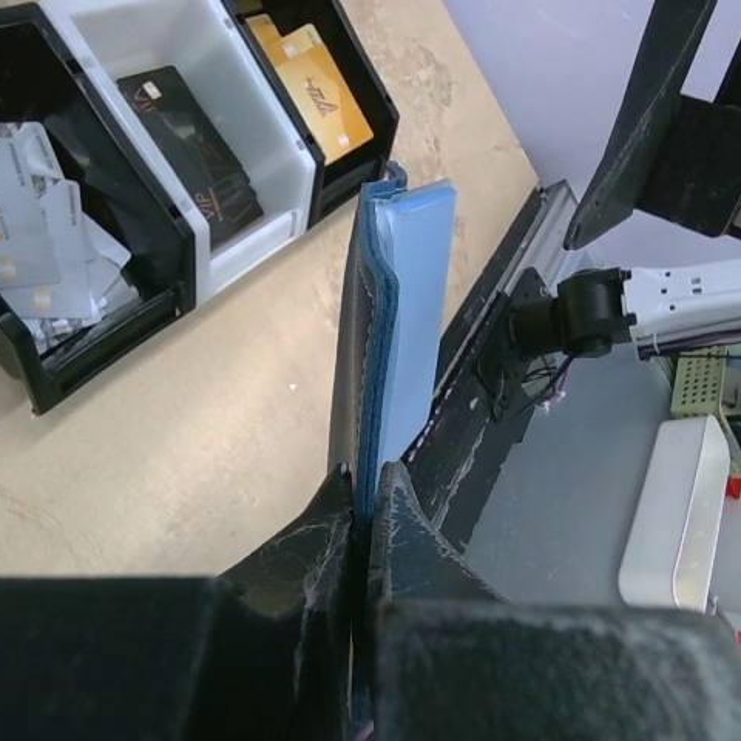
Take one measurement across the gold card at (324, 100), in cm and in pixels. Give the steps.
True size ≈ 8.6 cm
Endpoints: (299, 54), (351, 150)
Size in the image = √((351 - 299)² + (150 - 54)²) = 109 px
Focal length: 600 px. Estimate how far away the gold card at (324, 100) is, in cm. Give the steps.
Depth = focal length × true size / size in the image = 600 × 8.6 / 109 = 47.3 cm
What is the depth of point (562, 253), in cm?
85.3
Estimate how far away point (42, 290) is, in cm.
34.4
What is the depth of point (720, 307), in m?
0.572
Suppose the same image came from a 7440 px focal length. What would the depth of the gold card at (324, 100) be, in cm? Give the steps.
Depth = focal length × true size / size in the image = 7440 × 8.6 / 109 = 587.0 cm
